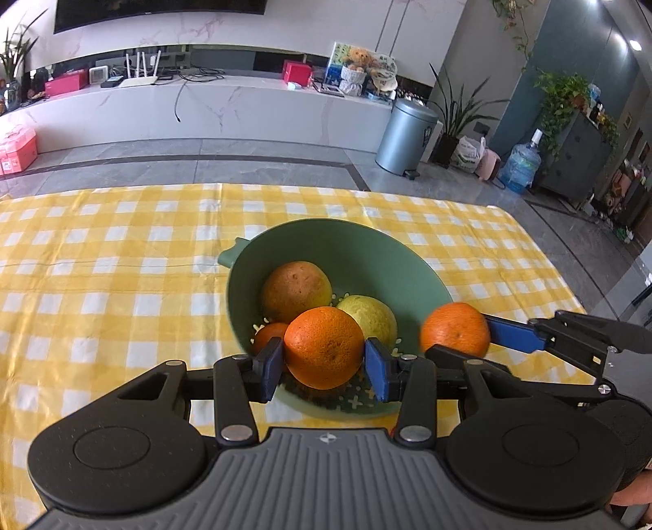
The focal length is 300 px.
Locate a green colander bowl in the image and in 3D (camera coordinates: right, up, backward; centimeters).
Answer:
(379, 261), at (5.5, 1.2, -31.7)

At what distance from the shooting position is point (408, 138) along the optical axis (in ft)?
4.75

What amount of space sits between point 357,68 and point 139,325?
1733mm

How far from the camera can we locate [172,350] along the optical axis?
246 mm

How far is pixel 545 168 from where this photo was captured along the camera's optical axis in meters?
2.10

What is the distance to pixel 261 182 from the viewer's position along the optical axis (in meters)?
1.23

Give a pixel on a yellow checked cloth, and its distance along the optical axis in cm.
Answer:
(122, 253), 30.1 cm

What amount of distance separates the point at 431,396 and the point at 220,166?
53.84 inches

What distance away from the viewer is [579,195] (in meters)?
2.50

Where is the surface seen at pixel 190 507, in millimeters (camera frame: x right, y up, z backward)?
(-23, -40, -37)

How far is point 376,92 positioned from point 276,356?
6.092 ft

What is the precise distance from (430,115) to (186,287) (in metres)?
1.52

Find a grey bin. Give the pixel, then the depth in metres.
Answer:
(404,135), 1.444 metres

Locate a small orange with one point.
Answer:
(267, 336)

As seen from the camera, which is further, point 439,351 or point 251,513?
point 439,351

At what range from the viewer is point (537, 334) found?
0.16 meters

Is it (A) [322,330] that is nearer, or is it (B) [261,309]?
(A) [322,330]

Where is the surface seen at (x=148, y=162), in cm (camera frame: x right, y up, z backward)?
(-81.6, 50.0, -114.7)

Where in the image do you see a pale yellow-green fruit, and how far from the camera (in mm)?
(372, 315), 252 mm

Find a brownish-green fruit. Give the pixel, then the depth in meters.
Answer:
[296,291], 0.259 meters

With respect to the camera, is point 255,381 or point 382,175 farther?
point 382,175

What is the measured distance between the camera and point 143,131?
4.035 feet

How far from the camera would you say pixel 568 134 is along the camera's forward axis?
1.82 meters
